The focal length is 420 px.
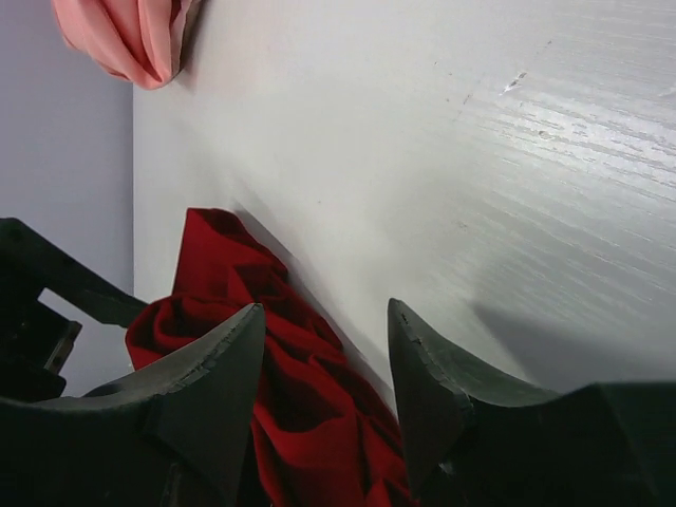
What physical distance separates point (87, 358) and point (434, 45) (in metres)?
0.956

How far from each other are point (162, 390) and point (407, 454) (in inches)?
2.53

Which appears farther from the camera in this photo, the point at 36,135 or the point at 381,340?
the point at 36,135

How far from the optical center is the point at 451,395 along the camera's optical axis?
0.065 metres

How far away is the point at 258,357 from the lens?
12.9cm

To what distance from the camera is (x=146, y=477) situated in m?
0.060

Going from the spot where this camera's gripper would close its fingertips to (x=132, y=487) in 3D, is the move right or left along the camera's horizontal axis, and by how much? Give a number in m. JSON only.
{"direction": "left", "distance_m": 0.024}

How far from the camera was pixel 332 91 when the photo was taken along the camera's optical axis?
205mm

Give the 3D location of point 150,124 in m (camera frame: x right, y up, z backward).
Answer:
(-0.245, 0.168, -0.548)

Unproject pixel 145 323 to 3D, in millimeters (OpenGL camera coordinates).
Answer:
(-111, -43, -241)

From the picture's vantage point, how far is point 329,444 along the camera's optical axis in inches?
6.72

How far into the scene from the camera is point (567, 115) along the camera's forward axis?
11.4cm

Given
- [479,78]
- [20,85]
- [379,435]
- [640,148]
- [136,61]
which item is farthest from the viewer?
[20,85]

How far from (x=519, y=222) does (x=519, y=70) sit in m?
0.046

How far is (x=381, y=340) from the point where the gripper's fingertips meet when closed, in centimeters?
4.9

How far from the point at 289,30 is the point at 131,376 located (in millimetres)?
214

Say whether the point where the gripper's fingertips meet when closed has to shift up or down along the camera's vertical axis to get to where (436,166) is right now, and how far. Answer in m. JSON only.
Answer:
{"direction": "up", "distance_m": 0.051}

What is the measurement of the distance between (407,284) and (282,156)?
0.124 metres

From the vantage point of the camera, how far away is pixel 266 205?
273 mm

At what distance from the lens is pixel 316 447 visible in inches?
6.69

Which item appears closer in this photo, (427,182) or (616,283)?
(616,283)

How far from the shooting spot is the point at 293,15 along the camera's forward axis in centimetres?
23.0

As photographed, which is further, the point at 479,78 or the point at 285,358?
the point at 285,358

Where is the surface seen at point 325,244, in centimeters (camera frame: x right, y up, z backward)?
(-0.5, 0.3, -21.7)

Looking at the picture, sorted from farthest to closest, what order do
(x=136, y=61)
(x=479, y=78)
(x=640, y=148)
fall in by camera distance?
(x=136, y=61) → (x=479, y=78) → (x=640, y=148)

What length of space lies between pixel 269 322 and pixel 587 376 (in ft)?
0.479

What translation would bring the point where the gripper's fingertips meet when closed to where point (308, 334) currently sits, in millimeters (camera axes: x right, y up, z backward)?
(-8, -23, -60)
